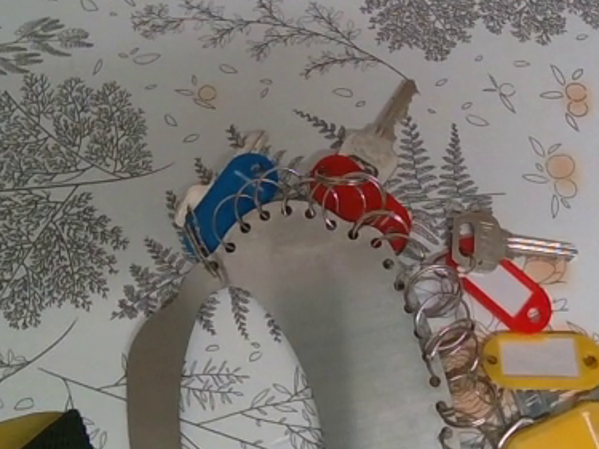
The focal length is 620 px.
In the photo, compared with the red tag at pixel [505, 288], is the red key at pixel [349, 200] down or up?
up

Will a move to the left bring the gripper farther from the red tag?
yes

Quick one: is the red key right or left of the gripper in the frame?
left

Would the fingertips stop short of being level with the red key if the gripper moved 300 millimeters the way it points?
no

